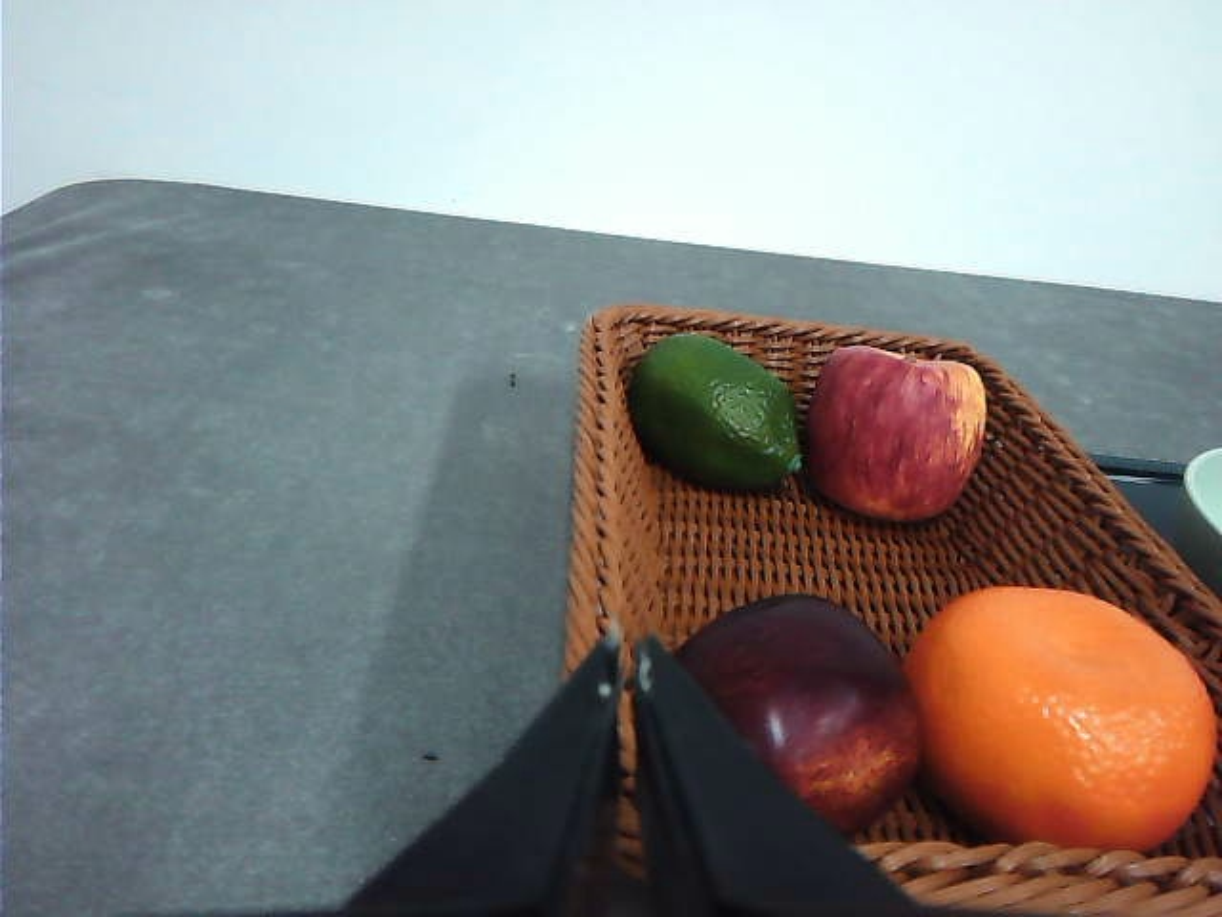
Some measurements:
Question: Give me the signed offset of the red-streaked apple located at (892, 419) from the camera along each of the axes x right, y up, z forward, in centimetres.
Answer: (10.0, 1.5, 33.8)

